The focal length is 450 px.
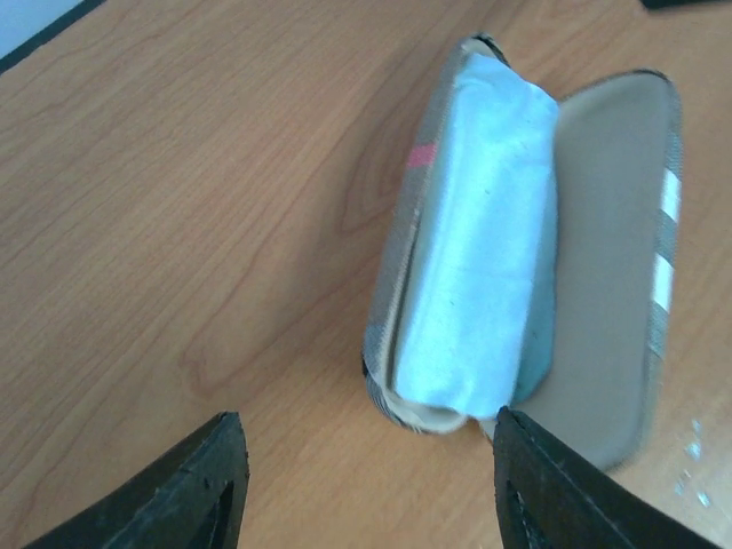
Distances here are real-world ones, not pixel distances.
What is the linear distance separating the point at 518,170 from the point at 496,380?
0.088m

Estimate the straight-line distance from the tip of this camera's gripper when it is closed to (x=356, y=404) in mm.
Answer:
89

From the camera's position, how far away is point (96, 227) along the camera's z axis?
0.210 meters

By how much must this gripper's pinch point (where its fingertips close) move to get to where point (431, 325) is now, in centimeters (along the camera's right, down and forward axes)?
(2.5, -1.6, 7.4)

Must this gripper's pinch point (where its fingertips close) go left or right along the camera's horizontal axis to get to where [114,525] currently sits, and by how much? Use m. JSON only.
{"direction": "left", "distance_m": 0.031}

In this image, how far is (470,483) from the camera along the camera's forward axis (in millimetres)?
172

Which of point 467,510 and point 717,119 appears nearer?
point 467,510

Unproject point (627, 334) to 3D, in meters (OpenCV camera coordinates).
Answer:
(0.086, 0.019, 0.144)

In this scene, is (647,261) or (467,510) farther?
(467,510)

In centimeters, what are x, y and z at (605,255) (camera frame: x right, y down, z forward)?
(9.0, -0.7, 16.4)

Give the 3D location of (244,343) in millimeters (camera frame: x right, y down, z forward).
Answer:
(-50, 29, 191)

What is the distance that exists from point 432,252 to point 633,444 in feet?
0.287

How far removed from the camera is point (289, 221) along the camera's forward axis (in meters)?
0.208

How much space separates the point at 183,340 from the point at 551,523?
0.164 meters

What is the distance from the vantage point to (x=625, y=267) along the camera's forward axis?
15.4 cm

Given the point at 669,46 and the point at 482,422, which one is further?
the point at 669,46

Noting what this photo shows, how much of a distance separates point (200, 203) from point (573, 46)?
20.8 centimetres

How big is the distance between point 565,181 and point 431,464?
131 mm

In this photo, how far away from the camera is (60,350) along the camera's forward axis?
193 millimetres

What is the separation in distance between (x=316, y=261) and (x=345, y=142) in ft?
0.207

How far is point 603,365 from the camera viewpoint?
0.149 m

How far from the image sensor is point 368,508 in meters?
0.170

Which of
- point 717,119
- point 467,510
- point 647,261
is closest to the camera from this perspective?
point 647,261

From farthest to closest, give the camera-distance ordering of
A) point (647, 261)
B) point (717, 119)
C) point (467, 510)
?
point (717, 119) > point (467, 510) > point (647, 261)

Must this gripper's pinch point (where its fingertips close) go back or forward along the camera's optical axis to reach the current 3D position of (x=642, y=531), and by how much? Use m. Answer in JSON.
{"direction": "back", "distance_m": 0.042}

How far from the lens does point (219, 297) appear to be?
198mm

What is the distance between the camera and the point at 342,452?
0.177 m
